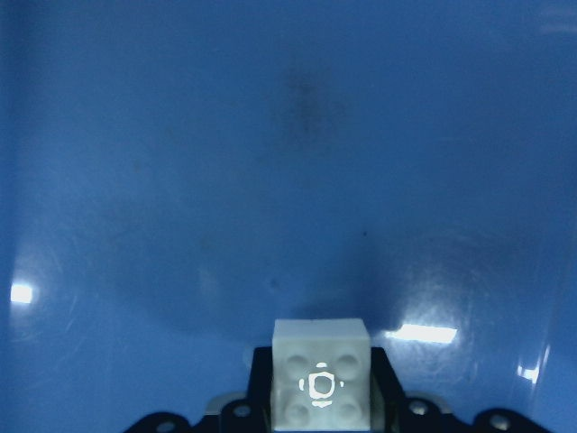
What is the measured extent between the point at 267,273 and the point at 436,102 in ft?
0.281

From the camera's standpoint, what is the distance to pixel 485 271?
15.4cm

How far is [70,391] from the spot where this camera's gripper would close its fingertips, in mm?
99

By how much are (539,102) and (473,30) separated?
1.34 inches

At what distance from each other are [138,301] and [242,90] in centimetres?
8.7

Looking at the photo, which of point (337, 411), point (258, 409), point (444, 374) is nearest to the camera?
point (258, 409)

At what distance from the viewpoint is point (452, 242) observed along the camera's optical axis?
0.152 metres

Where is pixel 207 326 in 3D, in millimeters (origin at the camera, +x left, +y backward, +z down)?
(32, -158, 42)

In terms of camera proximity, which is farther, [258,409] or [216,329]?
[216,329]

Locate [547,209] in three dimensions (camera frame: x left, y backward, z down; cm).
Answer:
(-9.2, -15.0, -0.2)

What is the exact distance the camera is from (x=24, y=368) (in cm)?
16.1

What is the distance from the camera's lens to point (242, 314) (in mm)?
157

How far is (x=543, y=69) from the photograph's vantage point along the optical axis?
14.3 centimetres

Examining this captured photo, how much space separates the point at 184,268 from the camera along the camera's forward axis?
6.09 inches

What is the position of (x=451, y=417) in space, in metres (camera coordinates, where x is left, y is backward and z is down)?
(-0.042, -0.110, 0.053)

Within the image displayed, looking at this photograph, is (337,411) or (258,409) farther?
(337,411)

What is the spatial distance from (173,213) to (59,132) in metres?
0.049

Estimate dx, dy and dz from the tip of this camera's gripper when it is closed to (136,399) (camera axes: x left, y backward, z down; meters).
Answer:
(0.073, -0.002, 0.013)

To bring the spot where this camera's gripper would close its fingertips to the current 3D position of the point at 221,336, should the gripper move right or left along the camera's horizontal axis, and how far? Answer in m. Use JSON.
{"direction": "left", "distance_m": 0.039}

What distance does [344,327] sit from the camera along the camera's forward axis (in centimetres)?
14.3

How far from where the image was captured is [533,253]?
15.3cm

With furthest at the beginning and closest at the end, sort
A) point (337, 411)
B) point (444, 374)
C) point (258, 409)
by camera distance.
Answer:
point (444, 374), point (337, 411), point (258, 409)

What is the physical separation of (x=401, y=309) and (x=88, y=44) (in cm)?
14.6

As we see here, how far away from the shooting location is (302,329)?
0.142 metres

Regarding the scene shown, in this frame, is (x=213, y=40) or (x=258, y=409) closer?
(x=258, y=409)

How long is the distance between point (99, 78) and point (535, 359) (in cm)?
19.1
